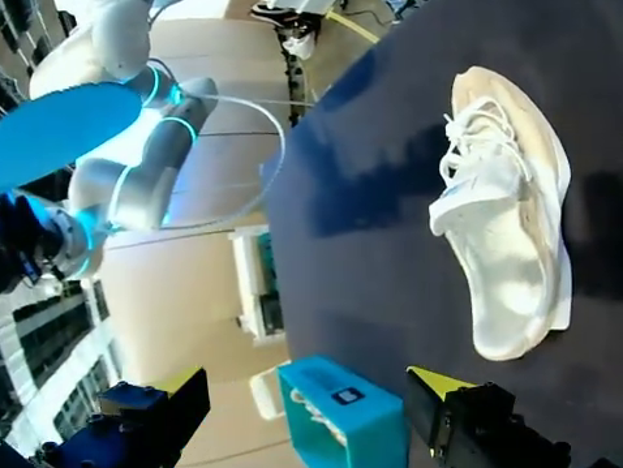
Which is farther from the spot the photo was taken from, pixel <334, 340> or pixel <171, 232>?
pixel <171, 232>
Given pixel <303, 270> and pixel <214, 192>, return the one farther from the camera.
pixel <214, 192>
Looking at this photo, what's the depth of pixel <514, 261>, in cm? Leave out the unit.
20
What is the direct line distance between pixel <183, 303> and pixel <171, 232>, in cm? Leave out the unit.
60
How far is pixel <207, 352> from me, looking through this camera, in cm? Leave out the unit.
221
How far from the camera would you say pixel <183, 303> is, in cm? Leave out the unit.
210
